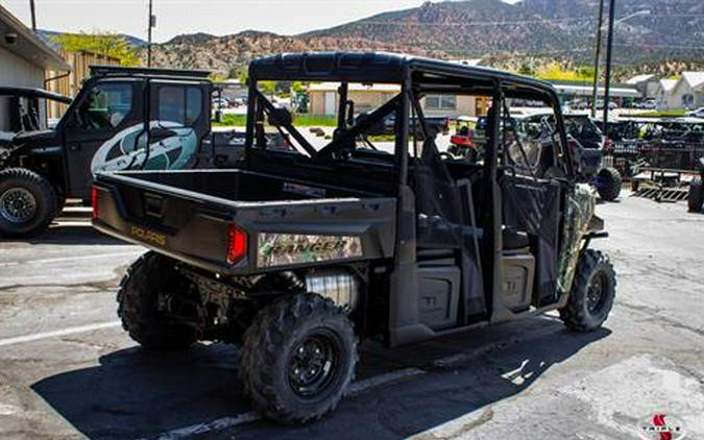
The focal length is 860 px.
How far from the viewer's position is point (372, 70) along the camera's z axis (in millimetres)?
5852

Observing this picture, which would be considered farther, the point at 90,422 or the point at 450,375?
the point at 450,375

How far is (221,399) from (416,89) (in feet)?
8.79

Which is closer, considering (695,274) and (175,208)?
(175,208)

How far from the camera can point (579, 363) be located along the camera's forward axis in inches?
274

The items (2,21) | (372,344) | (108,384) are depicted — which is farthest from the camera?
(2,21)

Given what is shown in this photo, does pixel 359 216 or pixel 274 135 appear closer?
pixel 359 216

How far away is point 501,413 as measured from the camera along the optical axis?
5.74 m

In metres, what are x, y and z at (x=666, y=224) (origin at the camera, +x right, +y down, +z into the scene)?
(6.00, 0.09, 16.30)

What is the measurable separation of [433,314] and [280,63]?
2.23 m

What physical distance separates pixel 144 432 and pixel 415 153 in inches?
101

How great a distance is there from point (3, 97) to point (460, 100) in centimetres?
1085

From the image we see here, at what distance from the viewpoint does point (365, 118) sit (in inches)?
244

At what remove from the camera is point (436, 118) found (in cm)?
616

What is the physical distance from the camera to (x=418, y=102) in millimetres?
6199

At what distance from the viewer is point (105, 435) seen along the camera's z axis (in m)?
4.98

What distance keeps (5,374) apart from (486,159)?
3.79 meters

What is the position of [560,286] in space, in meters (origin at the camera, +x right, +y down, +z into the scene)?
(1.81, 0.57, 7.42)

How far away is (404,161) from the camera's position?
18.8 ft

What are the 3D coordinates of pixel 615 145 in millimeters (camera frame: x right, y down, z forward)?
(7285, -2059, 23625)

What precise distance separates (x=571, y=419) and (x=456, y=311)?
3.67 feet

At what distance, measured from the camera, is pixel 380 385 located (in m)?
6.14

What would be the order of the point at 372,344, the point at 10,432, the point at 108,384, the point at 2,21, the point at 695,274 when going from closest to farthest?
the point at 10,432 < the point at 108,384 < the point at 372,344 < the point at 695,274 < the point at 2,21
